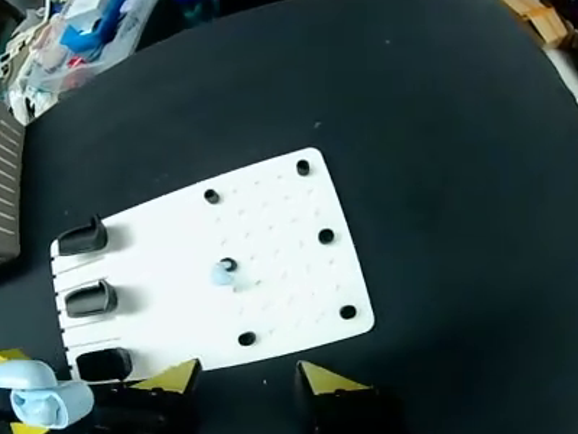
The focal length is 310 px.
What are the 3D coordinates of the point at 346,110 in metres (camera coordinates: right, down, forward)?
(0.057, -0.103, 0.281)

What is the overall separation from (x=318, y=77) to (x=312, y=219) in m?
0.155

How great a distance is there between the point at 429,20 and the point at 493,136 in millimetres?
182

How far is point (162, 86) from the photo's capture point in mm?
310

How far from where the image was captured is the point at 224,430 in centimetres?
21.2

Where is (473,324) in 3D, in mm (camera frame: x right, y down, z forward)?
(166, 88, 222)

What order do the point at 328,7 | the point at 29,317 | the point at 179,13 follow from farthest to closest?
the point at 179,13
the point at 328,7
the point at 29,317

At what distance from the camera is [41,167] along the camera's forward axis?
0.303m

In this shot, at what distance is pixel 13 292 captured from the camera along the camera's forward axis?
260 millimetres

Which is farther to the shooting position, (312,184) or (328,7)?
(328,7)

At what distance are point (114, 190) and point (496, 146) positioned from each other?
1.320 ft

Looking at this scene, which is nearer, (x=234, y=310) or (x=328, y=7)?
(x=234, y=310)

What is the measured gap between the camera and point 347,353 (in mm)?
225

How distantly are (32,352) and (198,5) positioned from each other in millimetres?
1308

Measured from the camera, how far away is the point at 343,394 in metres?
0.084

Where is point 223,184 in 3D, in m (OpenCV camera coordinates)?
(-0.057, -0.029, 0.261)

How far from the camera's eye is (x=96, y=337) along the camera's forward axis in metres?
0.234

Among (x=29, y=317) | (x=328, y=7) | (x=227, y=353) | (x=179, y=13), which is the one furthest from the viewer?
(x=179, y=13)

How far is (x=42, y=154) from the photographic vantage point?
1.012ft

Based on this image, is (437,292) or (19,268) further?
(19,268)

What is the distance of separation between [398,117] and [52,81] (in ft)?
2.050

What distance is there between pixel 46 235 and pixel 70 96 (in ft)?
0.683

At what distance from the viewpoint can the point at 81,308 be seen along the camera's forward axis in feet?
0.704
